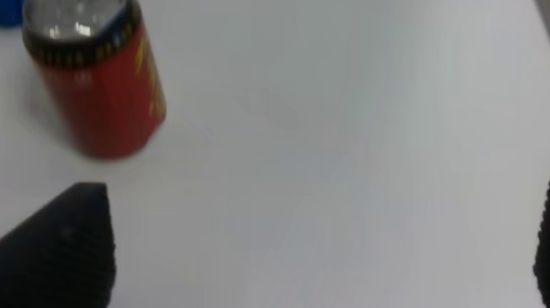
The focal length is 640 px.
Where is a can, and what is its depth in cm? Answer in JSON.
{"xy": [93, 65], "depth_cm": 34.1}
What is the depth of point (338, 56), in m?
0.466
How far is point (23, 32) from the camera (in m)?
0.338
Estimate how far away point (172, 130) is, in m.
0.423
